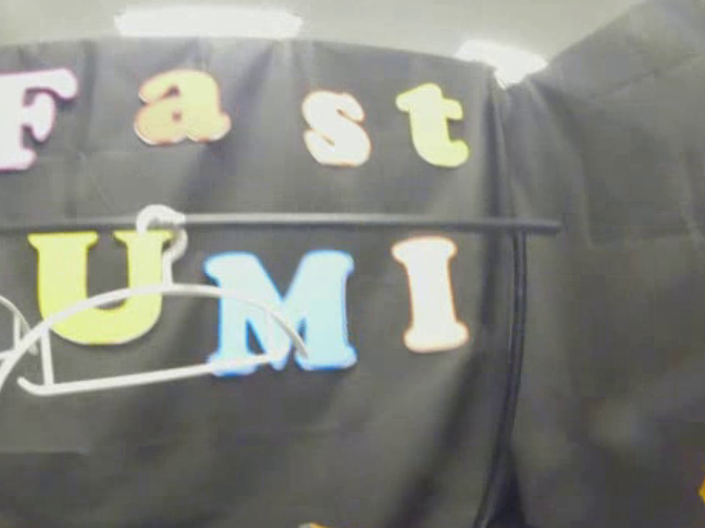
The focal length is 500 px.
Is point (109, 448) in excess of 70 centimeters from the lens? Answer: Yes.
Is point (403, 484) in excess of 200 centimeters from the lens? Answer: No.
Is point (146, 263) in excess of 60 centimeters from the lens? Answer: Yes.
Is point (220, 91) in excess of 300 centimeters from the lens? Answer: No.
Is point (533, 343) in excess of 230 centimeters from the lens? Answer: No.
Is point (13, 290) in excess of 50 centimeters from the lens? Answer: Yes.
